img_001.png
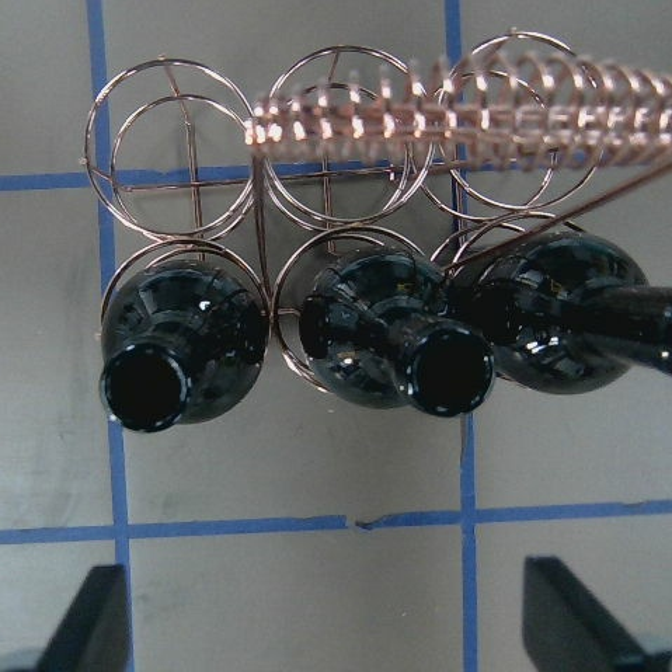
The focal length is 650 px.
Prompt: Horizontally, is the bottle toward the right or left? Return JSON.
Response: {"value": "left"}

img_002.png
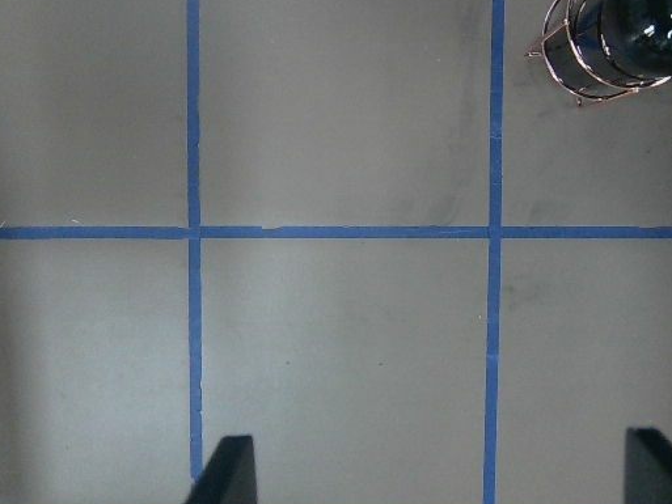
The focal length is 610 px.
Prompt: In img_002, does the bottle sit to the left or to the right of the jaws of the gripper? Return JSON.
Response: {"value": "right"}

